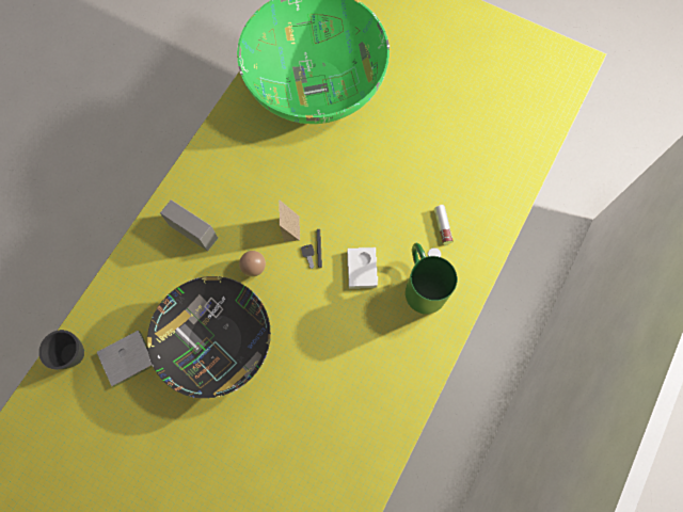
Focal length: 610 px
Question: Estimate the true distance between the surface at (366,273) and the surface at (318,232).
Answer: about 11 cm

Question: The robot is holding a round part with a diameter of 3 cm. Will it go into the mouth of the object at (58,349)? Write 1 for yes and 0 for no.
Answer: 1

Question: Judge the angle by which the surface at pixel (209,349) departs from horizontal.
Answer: about 0 degrees

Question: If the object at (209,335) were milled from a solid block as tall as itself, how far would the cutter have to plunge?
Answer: about 5 cm

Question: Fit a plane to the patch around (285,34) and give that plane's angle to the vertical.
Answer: about 46 degrees

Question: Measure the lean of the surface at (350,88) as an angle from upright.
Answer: about 57 degrees

